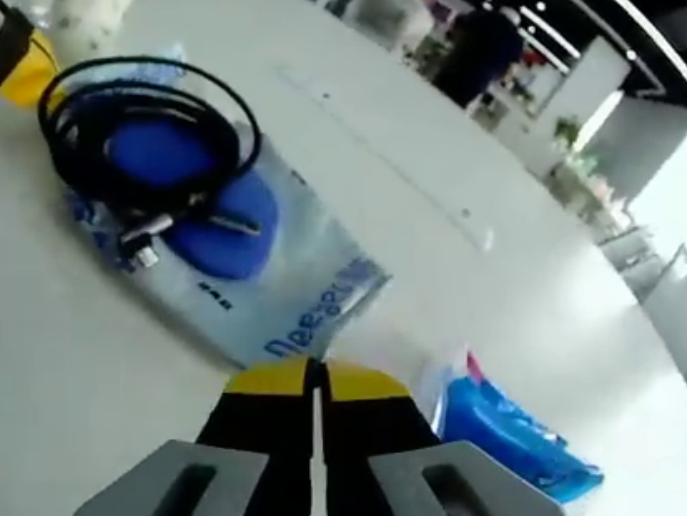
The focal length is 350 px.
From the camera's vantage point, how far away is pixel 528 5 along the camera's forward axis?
393.0 centimetres

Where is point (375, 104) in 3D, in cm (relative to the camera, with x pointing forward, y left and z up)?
(43.5, -4.4, 20.2)

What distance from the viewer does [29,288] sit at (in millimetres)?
94

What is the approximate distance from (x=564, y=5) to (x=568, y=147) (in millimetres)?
2992

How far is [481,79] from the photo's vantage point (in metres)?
2.111

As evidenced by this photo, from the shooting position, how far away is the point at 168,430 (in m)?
0.101

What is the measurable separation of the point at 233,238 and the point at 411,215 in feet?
0.560

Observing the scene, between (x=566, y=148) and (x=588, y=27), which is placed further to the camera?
(x=588, y=27)

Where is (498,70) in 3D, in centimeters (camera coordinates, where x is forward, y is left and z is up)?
(204.8, -111.8, 125.9)

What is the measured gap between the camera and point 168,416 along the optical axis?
10.4cm

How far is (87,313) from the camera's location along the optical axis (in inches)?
4.18

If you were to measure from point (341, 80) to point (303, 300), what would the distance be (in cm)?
36.8

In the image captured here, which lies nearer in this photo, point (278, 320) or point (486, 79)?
point (278, 320)

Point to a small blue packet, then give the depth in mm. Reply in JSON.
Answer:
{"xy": [509, 431], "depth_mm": 140}

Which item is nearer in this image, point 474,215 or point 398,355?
point 398,355

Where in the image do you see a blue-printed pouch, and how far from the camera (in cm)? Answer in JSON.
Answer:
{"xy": [276, 283], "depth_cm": 16.1}

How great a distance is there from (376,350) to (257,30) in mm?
446

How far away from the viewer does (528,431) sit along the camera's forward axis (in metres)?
0.142

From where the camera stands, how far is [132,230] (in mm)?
116
